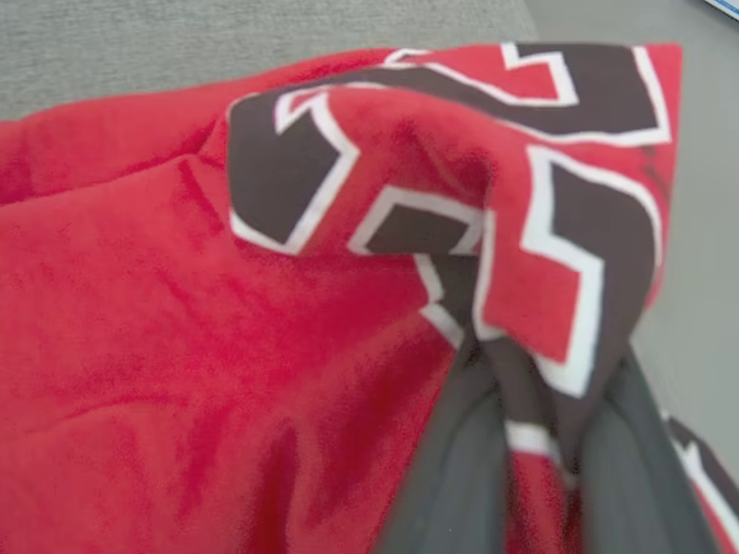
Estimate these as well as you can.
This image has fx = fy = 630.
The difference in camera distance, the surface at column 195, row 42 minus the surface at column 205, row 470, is two inches.
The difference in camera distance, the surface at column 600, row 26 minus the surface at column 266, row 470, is twenty inches.
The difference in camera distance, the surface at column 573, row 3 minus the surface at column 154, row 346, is twenty inches.
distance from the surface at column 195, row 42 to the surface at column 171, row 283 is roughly four inches
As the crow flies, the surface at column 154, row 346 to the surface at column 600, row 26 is twenty-six inches.
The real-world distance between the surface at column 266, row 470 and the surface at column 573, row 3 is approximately twenty-six inches.
